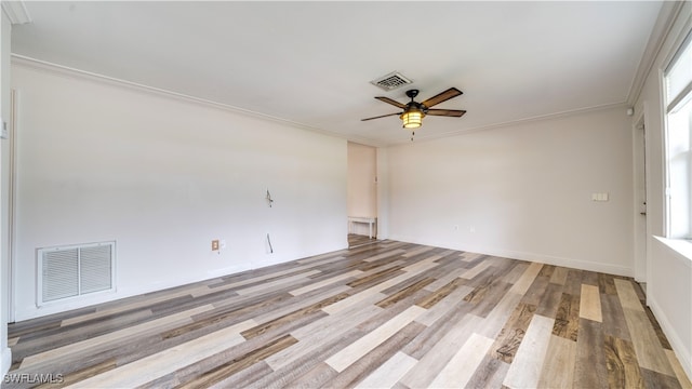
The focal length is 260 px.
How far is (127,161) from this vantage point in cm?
304

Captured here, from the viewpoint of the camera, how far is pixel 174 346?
206 centimetres

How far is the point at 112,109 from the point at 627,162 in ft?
22.1

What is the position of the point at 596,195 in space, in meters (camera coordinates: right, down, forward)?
(3.81, 0.01, 3.92)

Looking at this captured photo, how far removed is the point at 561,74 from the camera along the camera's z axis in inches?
107

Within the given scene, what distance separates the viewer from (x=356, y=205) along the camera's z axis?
7.34 metres

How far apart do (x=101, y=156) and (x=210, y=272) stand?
75.2 inches

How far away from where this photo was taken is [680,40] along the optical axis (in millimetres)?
1854

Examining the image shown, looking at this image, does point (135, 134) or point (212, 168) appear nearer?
point (135, 134)

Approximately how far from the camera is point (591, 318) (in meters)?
2.47

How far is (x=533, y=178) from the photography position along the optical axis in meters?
4.46

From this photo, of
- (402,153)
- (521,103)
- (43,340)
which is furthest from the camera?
(402,153)

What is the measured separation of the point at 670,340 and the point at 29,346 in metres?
5.05

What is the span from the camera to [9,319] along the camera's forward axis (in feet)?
7.82

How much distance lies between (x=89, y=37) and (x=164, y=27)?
0.71 metres

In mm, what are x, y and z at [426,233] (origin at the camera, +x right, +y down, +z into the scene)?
(1840, 902, 5891)

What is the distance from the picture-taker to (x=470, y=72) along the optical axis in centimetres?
269

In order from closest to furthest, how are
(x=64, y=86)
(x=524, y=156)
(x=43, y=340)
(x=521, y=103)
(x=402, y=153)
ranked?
(x=43, y=340) → (x=64, y=86) → (x=521, y=103) → (x=524, y=156) → (x=402, y=153)

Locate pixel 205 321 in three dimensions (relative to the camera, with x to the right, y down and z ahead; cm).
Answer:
(-133, 121, 245)

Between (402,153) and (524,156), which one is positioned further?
(402,153)

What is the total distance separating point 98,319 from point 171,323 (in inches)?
30.0

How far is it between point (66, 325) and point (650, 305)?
18.6 ft

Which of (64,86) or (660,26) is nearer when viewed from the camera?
(660,26)
